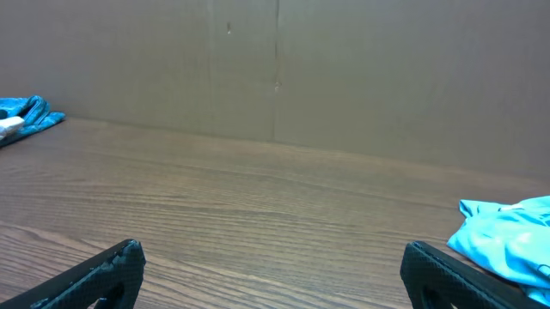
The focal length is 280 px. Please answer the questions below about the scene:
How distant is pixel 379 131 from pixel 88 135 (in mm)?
657

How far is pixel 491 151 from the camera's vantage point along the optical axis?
545mm

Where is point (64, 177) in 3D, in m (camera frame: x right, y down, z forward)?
(-0.360, 0.041, 0.477)

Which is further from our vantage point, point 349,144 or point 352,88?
point 349,144

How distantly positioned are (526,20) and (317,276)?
526mm

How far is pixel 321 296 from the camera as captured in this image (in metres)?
0.29

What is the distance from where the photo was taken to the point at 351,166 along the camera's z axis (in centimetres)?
56.2

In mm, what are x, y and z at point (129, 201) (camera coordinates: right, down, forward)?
(-219, 74, 425)

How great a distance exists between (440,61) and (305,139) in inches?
11.61

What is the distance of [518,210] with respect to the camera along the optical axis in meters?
0.37

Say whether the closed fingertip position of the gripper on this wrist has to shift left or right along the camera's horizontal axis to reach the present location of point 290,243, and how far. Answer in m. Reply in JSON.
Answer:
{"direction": "right", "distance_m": 0.023}

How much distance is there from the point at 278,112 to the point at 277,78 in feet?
0.24

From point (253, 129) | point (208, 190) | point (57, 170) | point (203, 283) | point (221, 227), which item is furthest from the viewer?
point (253, 129)

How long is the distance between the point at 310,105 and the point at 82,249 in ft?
1.50

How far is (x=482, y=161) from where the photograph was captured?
1.827 feet

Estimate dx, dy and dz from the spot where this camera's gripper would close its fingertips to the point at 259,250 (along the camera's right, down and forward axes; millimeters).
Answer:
(-15, 86, 252)

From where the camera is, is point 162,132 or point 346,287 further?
point 162,132

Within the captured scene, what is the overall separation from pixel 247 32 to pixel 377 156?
0.38 m

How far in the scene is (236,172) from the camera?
518mm

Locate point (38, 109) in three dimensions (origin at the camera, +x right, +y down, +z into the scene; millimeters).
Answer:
(-563, -106, 663)

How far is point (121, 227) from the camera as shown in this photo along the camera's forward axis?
373mm

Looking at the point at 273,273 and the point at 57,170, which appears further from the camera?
the point at 57,170

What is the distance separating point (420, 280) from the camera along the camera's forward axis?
8.4cm

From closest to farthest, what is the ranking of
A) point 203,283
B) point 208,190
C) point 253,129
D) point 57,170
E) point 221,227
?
point 203,283 → point 221,227 → point 208,190 → point 57,170 → point 253,129

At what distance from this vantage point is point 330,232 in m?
0.38

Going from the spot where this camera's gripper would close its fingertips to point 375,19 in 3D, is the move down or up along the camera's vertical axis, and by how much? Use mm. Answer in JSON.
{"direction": "up", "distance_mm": 276}

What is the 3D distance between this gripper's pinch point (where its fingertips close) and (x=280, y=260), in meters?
0.26
